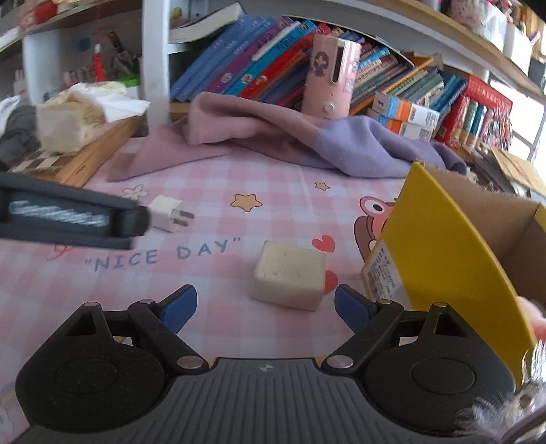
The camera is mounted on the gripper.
What depth would a depth sensor at the camera report for the charger seen at (165, 213)? Reply in plain English.
It's roughly 231 millimetres from the lens.

Compute the norm of the vector from the cream block seen at (286, 277) to the charger seen at (165, 213). Reply in plain English.
It comes to 130 millimetres.

Am I right that the yellow cardboard box seen at (443, 246) is closer to the camera than the spot at pixel (190, 340), or not? (Y/N)
Y.

